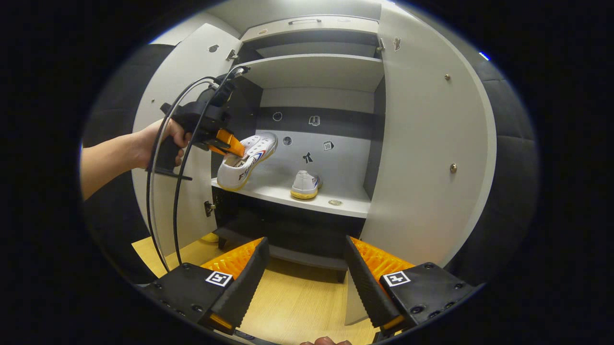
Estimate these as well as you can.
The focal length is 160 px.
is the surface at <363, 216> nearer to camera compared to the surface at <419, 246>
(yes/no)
no
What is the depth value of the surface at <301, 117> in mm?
That's 580 mm.
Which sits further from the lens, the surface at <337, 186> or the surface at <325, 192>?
The surface at <337, 186> is further away.
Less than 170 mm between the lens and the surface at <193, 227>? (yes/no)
no
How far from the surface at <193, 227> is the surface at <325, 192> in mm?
My estimate is 431 mm.
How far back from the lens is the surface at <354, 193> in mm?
Approximately 475 mm.
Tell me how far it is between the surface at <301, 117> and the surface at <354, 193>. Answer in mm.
It's about 395 mm.
